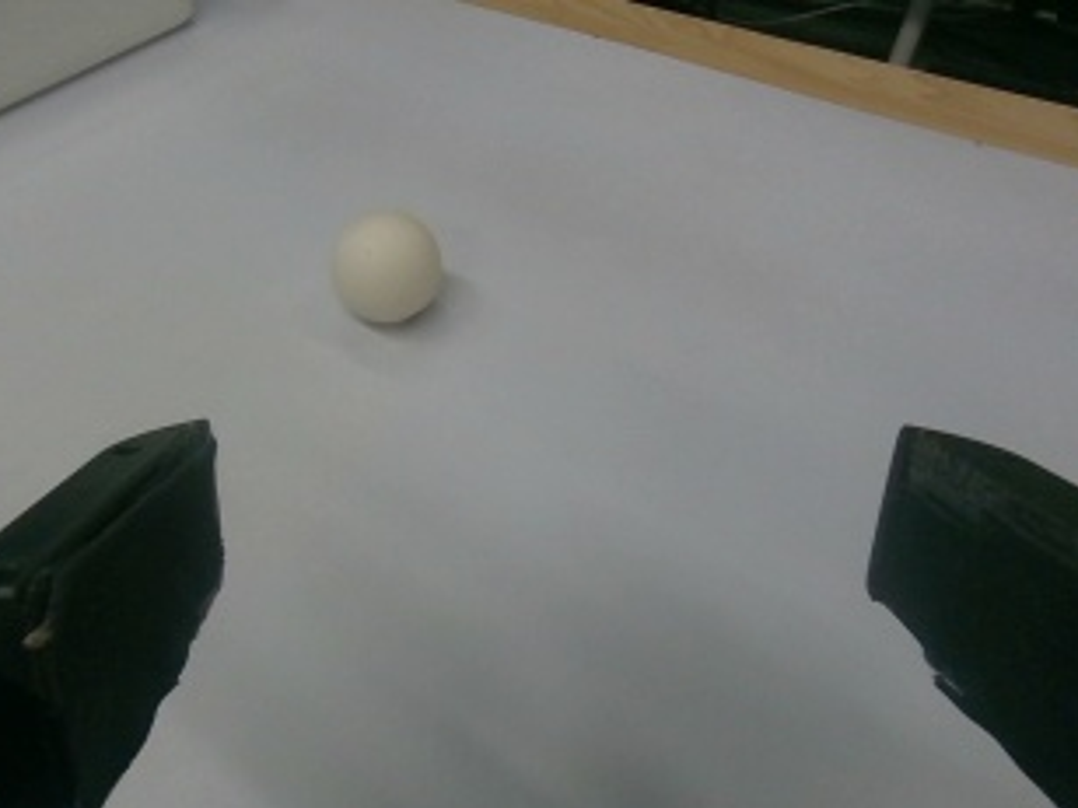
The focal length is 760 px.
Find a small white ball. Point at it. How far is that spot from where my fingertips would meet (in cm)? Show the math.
Where the fingertips would meet: pixel (528, 463), depth ≈ 11.2 cm
Small white ball: pixel (390, 260), depth ≈ 25.7 cm
Ahead = object depth − fingertip depth = 25.7 − 11.2 = 14.5 cm
Right of the fingertips ≈ -3.5 cm
Down from the fingertips ≈ -6.0 cm
Straight-line distance = √(ahead² + right² + down²) = √(14.5² + (-3.5)² + (-6.0)²) = 16.1 cm
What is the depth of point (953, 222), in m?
0.311
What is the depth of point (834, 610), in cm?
20.7
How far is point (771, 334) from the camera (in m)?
0.275
